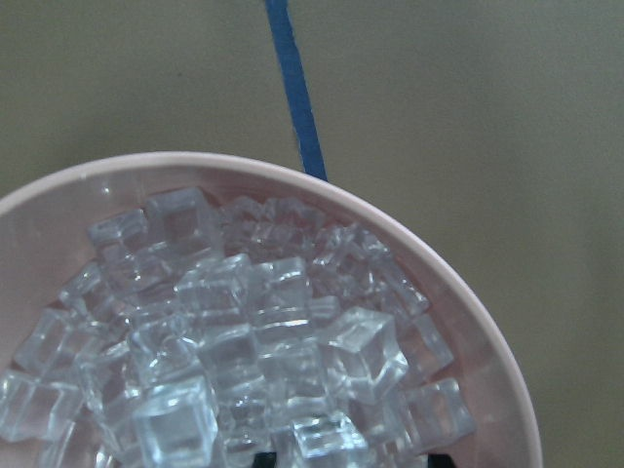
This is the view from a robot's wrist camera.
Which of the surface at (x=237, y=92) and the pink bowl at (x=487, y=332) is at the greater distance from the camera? The surface at (x=237, y=92) is deeper.
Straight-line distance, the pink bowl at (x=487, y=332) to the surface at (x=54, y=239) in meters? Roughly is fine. 0.14 m or so.
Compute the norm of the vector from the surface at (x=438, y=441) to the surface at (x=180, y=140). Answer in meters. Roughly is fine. Somewhere around 0.17 m.
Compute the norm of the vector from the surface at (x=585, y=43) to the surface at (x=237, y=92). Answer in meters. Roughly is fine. About 0.16 m, straight-line.
